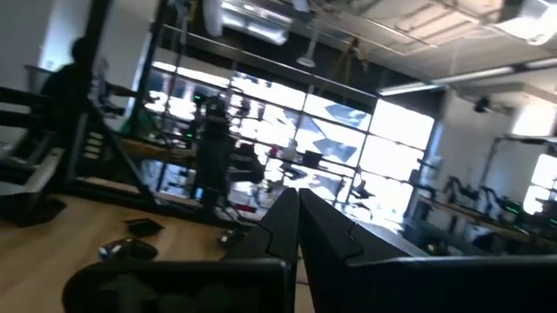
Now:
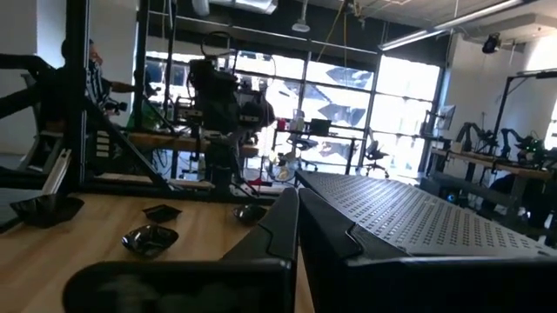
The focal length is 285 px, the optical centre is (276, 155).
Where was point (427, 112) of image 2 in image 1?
[418, 160]
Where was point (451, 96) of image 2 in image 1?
[442, 147]
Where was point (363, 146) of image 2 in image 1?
[351, 184]
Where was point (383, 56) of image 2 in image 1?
[380, 100]
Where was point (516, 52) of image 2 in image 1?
[503, 115]
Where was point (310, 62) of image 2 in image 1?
[310, 95]
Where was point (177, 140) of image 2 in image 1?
[169, 152]
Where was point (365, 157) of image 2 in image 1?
[352, 195]
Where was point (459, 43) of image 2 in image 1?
[453, 99]
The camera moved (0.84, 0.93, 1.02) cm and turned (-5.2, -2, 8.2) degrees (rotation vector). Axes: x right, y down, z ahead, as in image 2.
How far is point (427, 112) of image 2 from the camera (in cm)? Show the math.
Same point in image 1: (418, 160)
Lens distortion: small
Without the rotation = (418, 160) rotated by (5.2, 2, -8.2) degrees = (429, 112)
Disparity in x = 429 - 427 = 2 px, too small to triangulate
Estimated depth: about 493.2 cm
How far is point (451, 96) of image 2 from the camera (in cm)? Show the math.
Same point in image 1: (442, 147)
Lens distortion: small
Without the rotation = (442, 147) rotated by (5.2, 2, -8.2) degrees = (453, 95)
Disparity in x = 453 - 451 = 2 px, too small to triangulate
Estimated depth: about 466.5 cm
